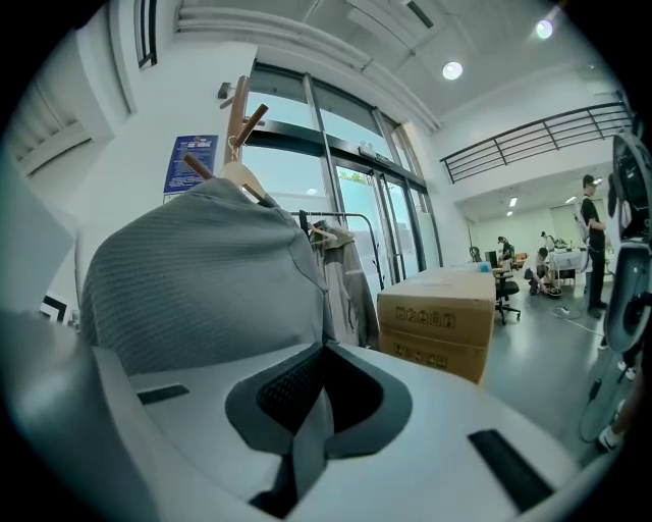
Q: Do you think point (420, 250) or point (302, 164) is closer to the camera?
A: point (302, 164)
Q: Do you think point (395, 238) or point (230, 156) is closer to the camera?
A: point (230, 156)
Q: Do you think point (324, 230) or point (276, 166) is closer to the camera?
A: point (324, 230)
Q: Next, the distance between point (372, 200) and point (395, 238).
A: approx. 2.0 ft
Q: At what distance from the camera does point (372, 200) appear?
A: approx. 6.3 ft
